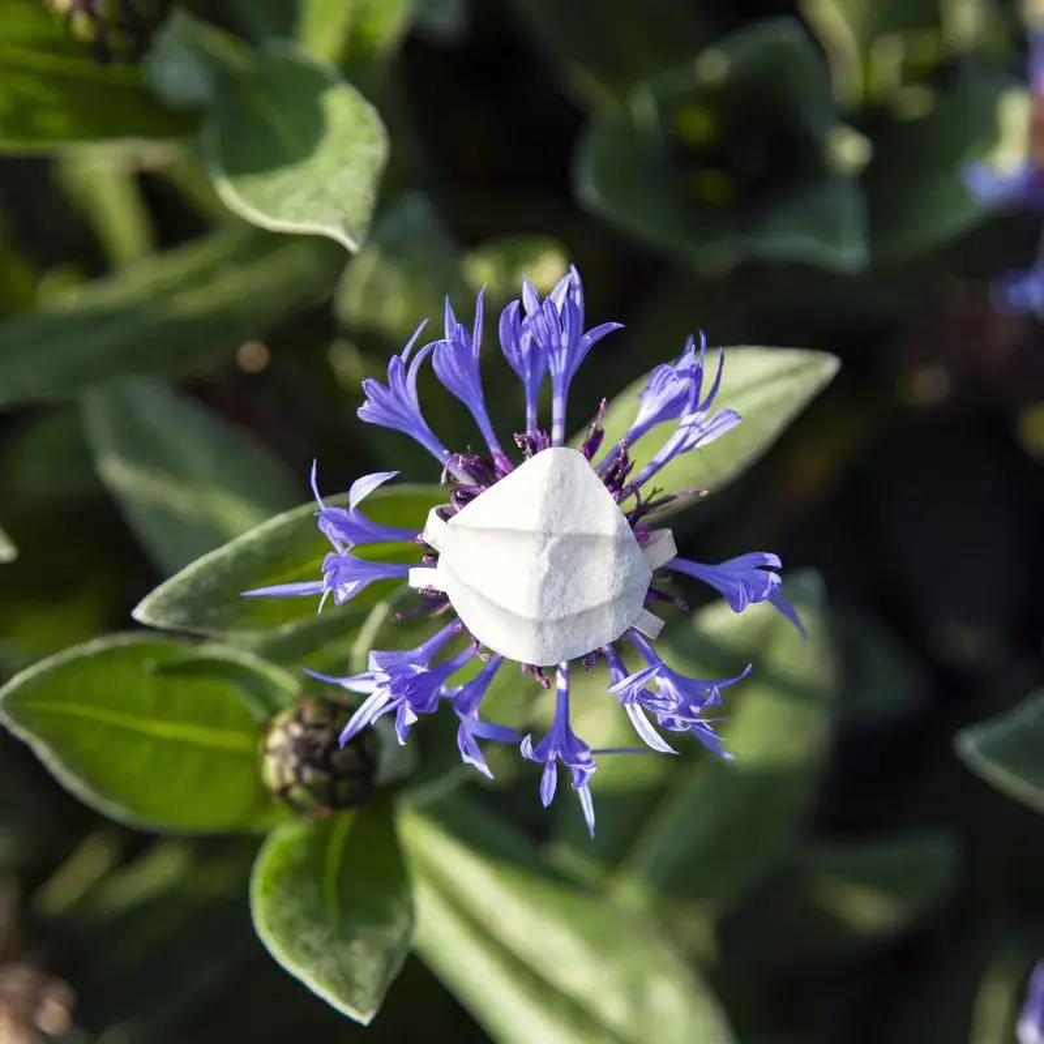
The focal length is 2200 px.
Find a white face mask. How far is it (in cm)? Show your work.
Pixel: (546, 561)
Edge pixels: (426, 540), (650, 574)
Size in pixels = sqrt((650 - 426)^2 + (574 - 540)^2) = 227 px
Physical size: about 2.2 cm
Depth = focal length * physical size / size in pixels = 2200 * 2.2 / 227 = 21.3 cm
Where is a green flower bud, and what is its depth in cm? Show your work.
Pixel: (317, 758)
Edge pixels: (276, 717), (362, 804)
Size in pixels = sqrt((362 - 276)^2 + (804 - 717)^2) = 122 px
Physical size: about 1.4 cm
Depth = focal length * physical size / size in pixels = 2200 * 1.4 / 122 = 25.2 cm
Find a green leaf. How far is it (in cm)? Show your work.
Pixel: (764, 770)
Edge pixels: (680, 921), (808, 574)
Size in pixels = sqrt((808 - 680)^2 + (921 - 574)^2) = 370 px
Physical size: about 5.0 cm
Depth = focal length * physical size / size in pixels = 2200 * 5.0 / 370 = 29.7 cm
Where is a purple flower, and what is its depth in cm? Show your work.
Pixel: (539, 539)
Edge pixels: (531, 285), (543, 801)
Size in pixels = sqrt((543 - 531)^2 + (801 - 285)^2) = 516 px
Physical size: about 5.2 cm
Depth = focal length * physical size / size in pixels = 2200 * 5.2 / 516 = 22.2 cm
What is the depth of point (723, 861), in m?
0.296
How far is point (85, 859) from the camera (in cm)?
31.6
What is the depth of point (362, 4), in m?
0.278
